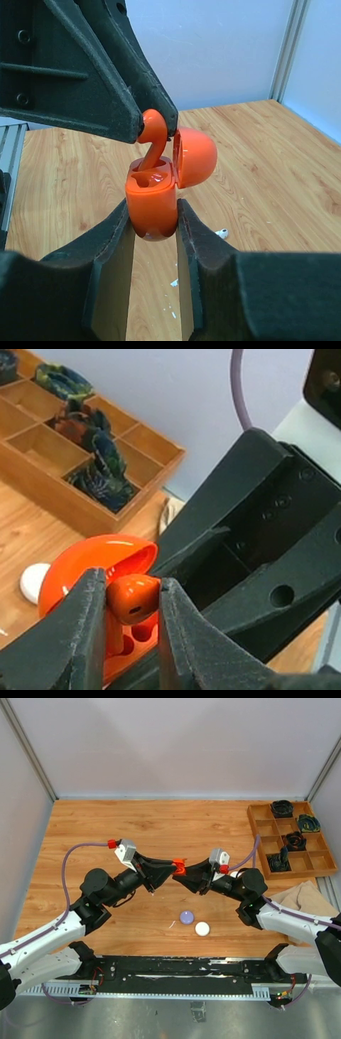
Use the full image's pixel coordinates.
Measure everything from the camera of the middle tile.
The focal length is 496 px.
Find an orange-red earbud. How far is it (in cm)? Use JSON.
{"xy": [135, 593], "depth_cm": 13.9}
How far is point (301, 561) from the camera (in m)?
0.185
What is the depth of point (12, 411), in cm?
67.8
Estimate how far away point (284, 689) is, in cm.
3.3
